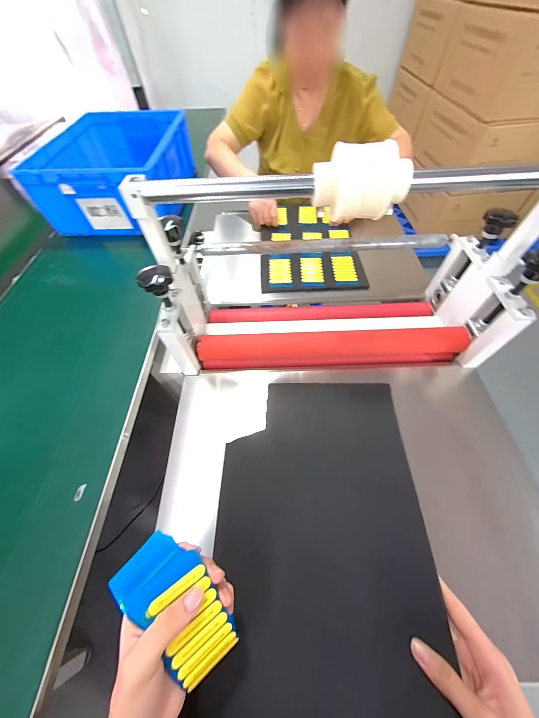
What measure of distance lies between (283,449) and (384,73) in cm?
267.8

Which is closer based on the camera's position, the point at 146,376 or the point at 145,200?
the point at 145,200

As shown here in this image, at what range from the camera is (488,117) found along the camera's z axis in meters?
1.177

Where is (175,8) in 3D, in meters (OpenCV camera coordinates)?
(-0.591, -2.201, 1.574)

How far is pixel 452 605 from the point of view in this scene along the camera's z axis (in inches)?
10.64

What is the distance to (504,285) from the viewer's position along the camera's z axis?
0.408 meters

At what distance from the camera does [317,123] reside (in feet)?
2.586

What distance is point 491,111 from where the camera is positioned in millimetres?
1160

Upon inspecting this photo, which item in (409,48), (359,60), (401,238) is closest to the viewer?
(401,238)

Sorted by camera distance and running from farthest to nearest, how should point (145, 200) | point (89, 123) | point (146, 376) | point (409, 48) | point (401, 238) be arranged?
point (409, 48) > point (89, 123) > point (401, 238) > point (146, 376) > point (145, 200)

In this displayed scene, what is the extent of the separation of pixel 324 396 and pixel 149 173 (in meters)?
0.604

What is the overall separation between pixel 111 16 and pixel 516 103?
167.4 cm

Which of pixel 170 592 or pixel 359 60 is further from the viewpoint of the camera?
pixel 359 60

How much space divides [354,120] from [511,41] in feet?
3.296

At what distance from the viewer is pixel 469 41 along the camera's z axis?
47.58 inches

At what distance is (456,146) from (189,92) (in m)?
2.001

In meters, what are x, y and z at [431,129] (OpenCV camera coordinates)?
(0.960, -1.358, 1.485)

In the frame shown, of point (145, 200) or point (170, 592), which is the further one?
point (145, 200)

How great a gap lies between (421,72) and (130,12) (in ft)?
5.841

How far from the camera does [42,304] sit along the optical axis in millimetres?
608

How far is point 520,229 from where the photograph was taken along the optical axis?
369 mm

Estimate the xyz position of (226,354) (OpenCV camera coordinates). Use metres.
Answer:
(-0.087, -0.008, 0.502)

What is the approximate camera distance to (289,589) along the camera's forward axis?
32.2cm
